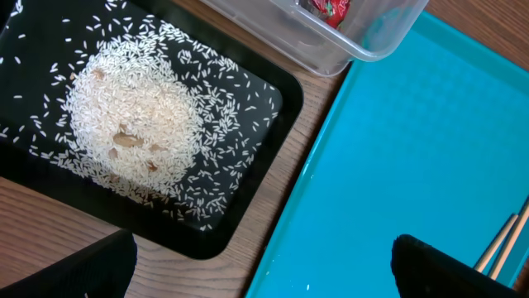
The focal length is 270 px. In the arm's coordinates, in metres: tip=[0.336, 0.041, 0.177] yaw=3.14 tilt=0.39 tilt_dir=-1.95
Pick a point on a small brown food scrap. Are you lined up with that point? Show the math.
Small brown food scrap: at (126, 140)
Where the gripper would land: (237, 165)
Error right in the image ~ -0.105 m
Error up in the image ~ 0.026 m
Image right, in the arm's axes = (cos(yaw), sin(yaw)) = (cos(3.14), sin(3.14)) = (-1.000, 0.002)
Image up, in the arm's axes = (-sin(yaw), cos(yaw)) = (-0.002, -1.000)
Move = error right * image right + error up * image up = -0.105 * (-1.000, 0.002) + 0.026 * (-0.002, -1.000) = (0.105, -0.026) m
New position = tip + move = (0.336, 0.041) + (0.105, -0.026) = (0.441, 0.015) m
Length of the move = sqrt(0.105**2 + (-0.026)**2) = 0.108 m
Lined up (within 0.02 m)? 0.108 >= 0.02, so no
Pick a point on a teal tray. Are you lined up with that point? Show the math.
Teal tray: at (416, 170)
Where the gripper would land: (237, 165)
Error right in the image ~ 0.200 m
Error up in the image ~ -0.009 m
Image right, in the arm's axes = (cos(yaw), sin(yaw)) = (cos(3.14), sin(3.14)) = (-1.000, 0.002)
Image up, in the arm's axes = (-sin(yaw), cos(yaw)) = (-0.002, -1.000)
Move = error right * image right + error up * image up = 0.200 * (-1.000, 0.002) + (-0.009) * (-0.002, -1.000) = (-0.200, 0.009) m
New position = tip + move = (0.336, 0.041) + (-0.200, 0.009) = (0.136, 0.050) m
Length of the move = sqrt((-0.200)**2 + 0.009**2) = 0.200 m
Lined up (within 0.02 m)? 0.200 >= 0.02, so no
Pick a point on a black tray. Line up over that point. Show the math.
Black tray: at (28, 170)
Where the gripper would land: (237, 165)
Error right in the image ~ -0.186 m
Error up in the image ~ 0.000 m
Image right, in the arm's axes = (cos(yaw), sin(yaw)) = (cos(3.14), sin(3.14)) = (-1.000, 0.002)
Image up, in the arm's axes = (-sin(yaw), cos(yaw)) = (-0.002, -1.000)
Move = error right * image right + error up * image up = -0.186 * (-1.000, 0.002) + 0.000 * (-0.002, -1.000) = (0.186, 0.000) m
New position = tip + move = (0.336, 0.041) + (0.186, 0.000) = (0.522, 0.041) m
Length of the move = sqrt(0.186**2 + 0.000**2) = 0.186 m
Lined up already (within 0.02 m)? 0.186 >= 0.02, so no
